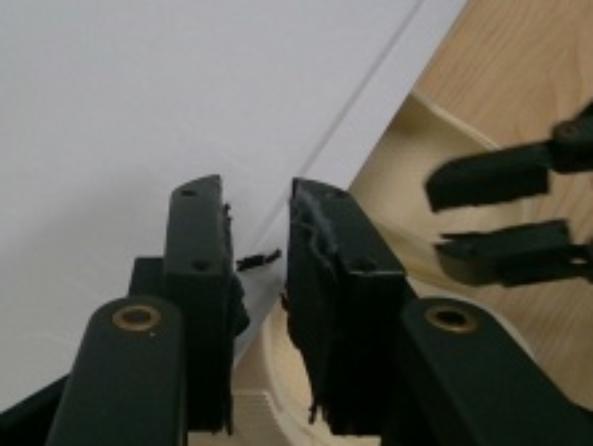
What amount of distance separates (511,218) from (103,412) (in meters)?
0.34

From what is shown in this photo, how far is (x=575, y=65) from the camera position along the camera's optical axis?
1.416 ft

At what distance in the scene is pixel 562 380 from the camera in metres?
0.33

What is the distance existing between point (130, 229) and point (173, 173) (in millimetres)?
15

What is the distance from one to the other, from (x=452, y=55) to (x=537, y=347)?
18.9 cm

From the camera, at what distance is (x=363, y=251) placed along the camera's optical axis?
0.269 ft

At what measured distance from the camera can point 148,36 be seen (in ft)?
0.44

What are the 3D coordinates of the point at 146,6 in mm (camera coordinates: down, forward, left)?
(-52, 136, 36)

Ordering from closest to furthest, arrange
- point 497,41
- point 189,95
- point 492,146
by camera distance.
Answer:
point 189,95 < point 492,146 < point 497,41

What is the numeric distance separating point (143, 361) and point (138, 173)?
0.06 meters

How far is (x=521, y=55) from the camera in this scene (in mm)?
420

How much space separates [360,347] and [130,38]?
0.09 meters

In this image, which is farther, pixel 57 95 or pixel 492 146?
pixel 492 146

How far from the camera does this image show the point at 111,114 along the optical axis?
0.12 meters

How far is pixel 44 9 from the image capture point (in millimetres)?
128

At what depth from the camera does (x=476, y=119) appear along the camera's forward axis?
38.4 centimetres

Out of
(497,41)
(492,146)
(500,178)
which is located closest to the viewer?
(500,178)

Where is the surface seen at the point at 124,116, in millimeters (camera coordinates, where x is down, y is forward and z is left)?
(-24, 126, 38)

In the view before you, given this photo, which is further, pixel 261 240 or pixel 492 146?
pixel 492 146

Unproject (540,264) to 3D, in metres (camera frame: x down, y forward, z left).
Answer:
(0.013, 0.200, -0.076)

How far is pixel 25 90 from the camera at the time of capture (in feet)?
0.39

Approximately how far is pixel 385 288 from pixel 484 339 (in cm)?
1.3

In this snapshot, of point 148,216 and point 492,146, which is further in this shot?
point 492,146
